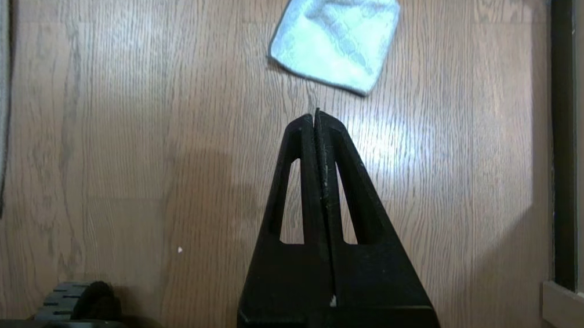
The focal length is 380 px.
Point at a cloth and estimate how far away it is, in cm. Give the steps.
Pixel: (337, 24)
Opposite edges: (289, 2), (390, 44)
Size in pixels = √((390 − 289)² + (44 − 2)²) = 109 px
Real size ≈ 17.6 cm
Depth = focal length × real size / size in pixels = 380 × 17.6 / 109 = 61.4 cm
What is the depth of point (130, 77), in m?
0.626
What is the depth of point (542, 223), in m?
0.582
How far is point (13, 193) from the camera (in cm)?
62.3
